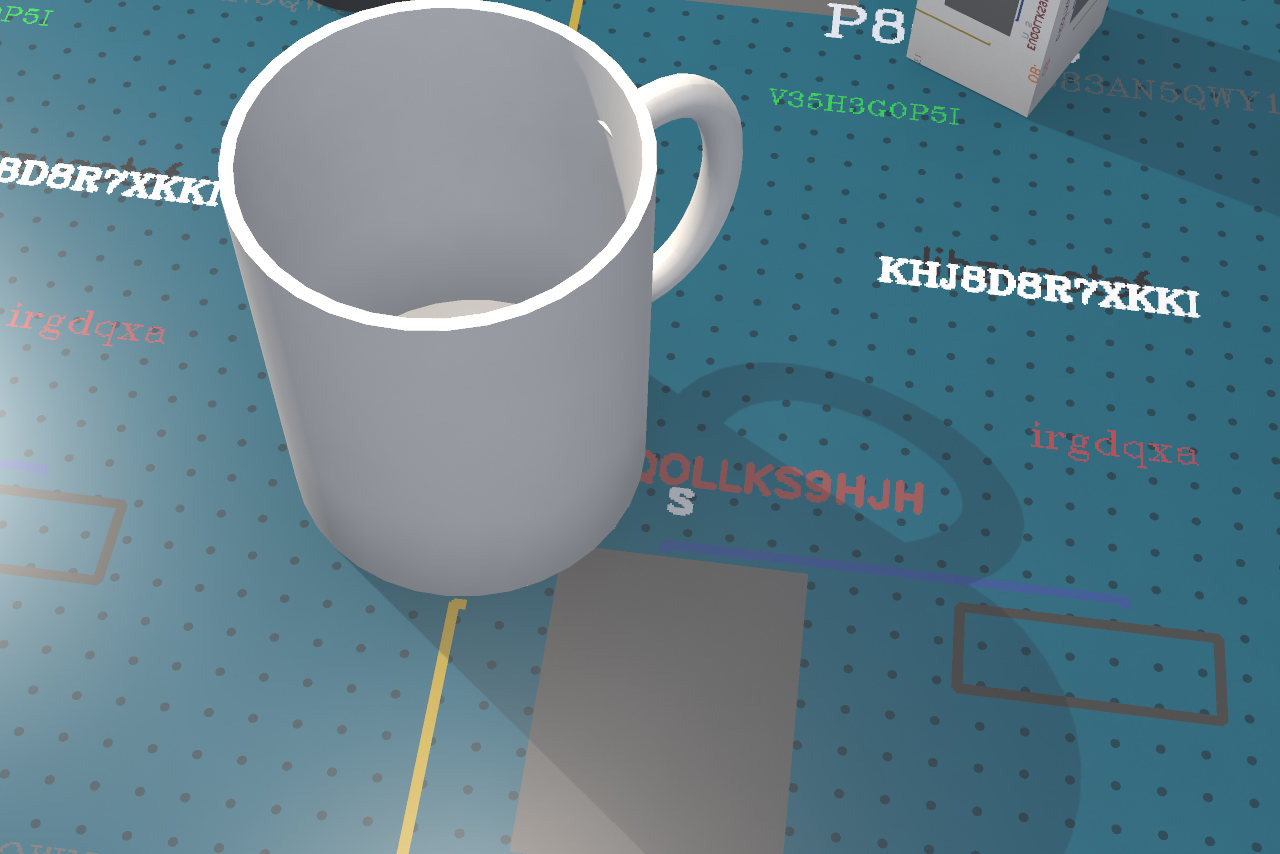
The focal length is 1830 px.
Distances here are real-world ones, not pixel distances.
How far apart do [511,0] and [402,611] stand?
0.210 m

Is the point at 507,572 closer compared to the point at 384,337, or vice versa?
the point at 384,337

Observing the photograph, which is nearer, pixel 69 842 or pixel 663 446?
pixel 69 842

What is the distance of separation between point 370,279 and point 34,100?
0.450 ft

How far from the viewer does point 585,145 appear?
0.422 metres

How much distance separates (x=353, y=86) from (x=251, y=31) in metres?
0.152

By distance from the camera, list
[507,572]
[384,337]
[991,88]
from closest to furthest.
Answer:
[384,337], [507,572], [991,88]

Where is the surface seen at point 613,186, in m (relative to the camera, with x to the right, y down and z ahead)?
(-0.006, -0.055, 0.420)

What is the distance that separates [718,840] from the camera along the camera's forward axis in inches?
16.34

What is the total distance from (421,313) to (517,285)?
0.090 ft

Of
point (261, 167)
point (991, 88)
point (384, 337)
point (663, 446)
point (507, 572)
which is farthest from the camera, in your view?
point (991, 88)

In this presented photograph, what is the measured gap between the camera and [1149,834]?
418mm

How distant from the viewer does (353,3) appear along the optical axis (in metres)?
0.551

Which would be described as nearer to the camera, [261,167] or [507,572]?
[261,167]

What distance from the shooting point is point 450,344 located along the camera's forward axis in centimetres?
35.8

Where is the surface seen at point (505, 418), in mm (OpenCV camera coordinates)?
(-28, -2, 385)

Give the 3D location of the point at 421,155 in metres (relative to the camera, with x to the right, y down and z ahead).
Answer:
(-0.053, -0.065, 0.441)

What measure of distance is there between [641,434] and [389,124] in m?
0.096

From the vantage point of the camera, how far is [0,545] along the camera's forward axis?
17.83 inches

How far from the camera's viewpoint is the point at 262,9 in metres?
0.554

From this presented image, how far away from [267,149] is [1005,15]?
222 mm

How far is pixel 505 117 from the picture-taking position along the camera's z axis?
1.409 feet

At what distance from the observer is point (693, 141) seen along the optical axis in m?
0.529
